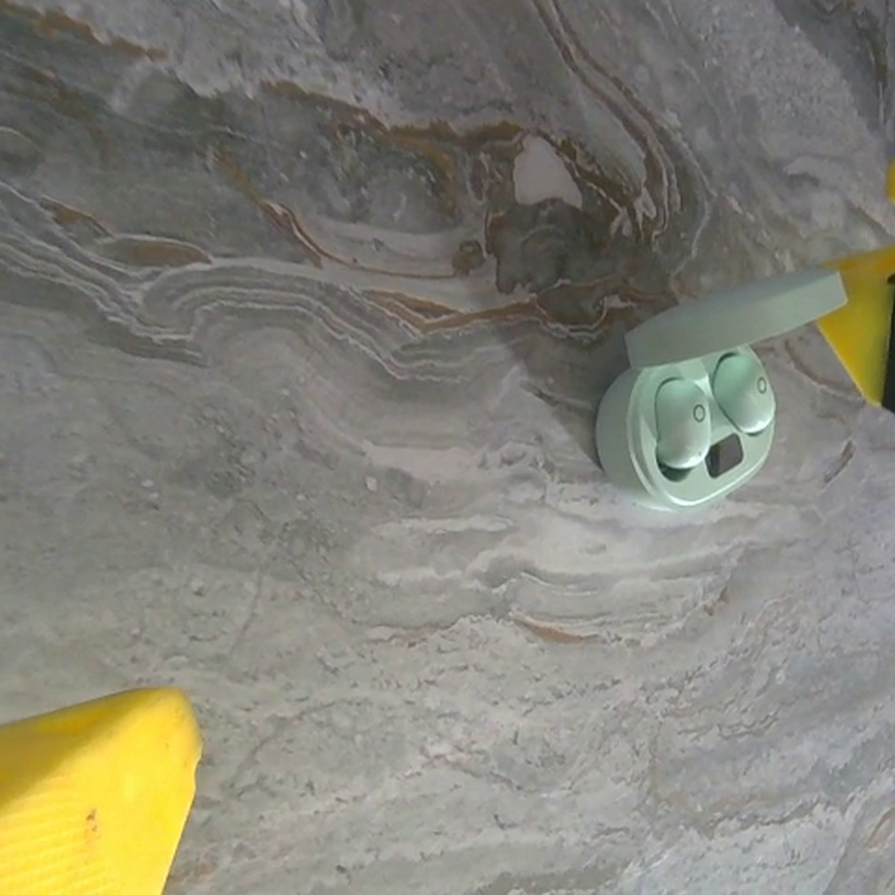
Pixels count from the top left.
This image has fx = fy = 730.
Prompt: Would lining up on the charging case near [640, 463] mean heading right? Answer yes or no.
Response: Yes.

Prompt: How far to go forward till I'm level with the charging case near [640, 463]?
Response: 3.4 inches.

